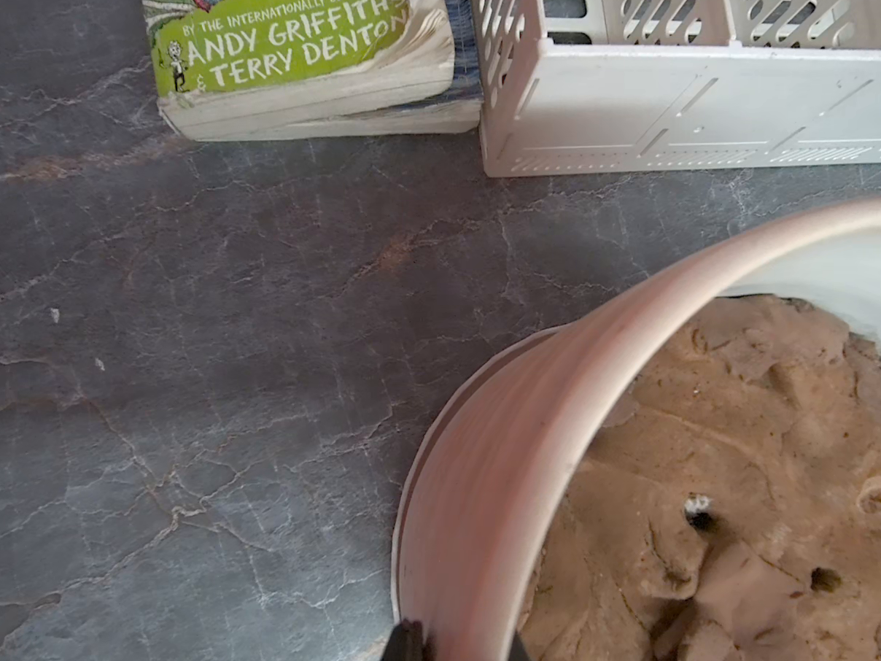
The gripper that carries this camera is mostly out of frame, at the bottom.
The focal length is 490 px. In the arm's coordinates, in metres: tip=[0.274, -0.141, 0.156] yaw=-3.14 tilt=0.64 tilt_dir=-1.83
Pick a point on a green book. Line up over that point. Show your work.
Green book: at (297, 24)
Spot straight below the gripper: (455, 644)
Offset right in the picture: about -0.051 m
Offset up in the picture: about 0.206 m
Picture right, in the arm's axes = (cos(yaw), sin(yaw)) = (cos(-3.14), sin(-3.14)) = (-1.000, -0.002)
Picture up, in the arm's axes = (-sin(yaw), cos(yaw)) = (0.002, -1.000)
Move = offset right * picture right + offset up * picture up = -0.051 * (-1.000, -0.002) + 0.206 * (0.002, -1.000) = (0.051, -0.206) m
Goal = tip + move = (0.274, -0.141) + (0.051, -0.206) = (0.325, -0.347) m
Length of the move = sqrt(0.051^2 + (-0.206)^2) = 0.212 m
Lined up before moving (within 0.02 m)? 0.212 >= 0.02, so no
